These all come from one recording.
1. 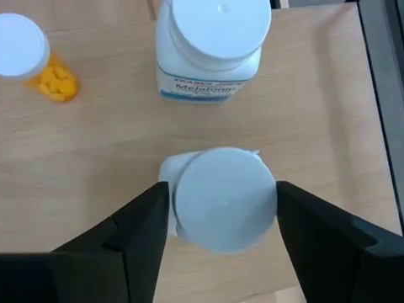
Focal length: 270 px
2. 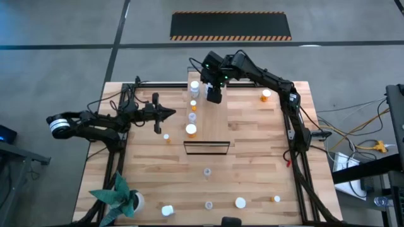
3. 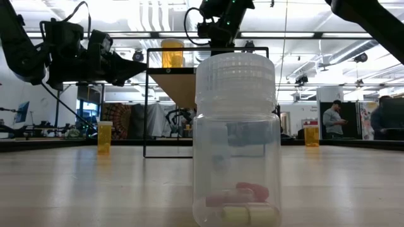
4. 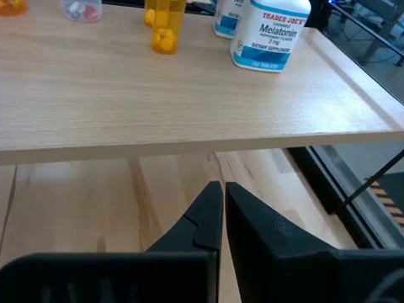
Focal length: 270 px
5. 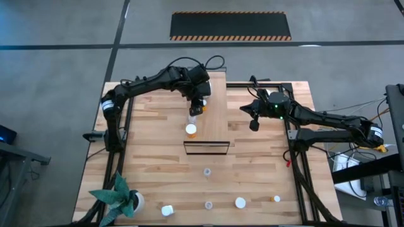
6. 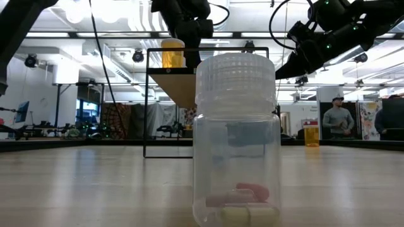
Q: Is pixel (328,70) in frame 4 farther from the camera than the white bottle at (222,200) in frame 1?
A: Yes.
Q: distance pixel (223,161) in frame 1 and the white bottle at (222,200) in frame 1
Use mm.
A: 14 millimeters.
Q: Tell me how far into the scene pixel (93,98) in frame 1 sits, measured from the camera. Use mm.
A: 176 millimeters.
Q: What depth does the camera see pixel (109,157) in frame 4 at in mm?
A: 157 millimeters.
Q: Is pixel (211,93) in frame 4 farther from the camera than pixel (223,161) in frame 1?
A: Yes.
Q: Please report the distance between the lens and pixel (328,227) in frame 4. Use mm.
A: 324 millimeters.
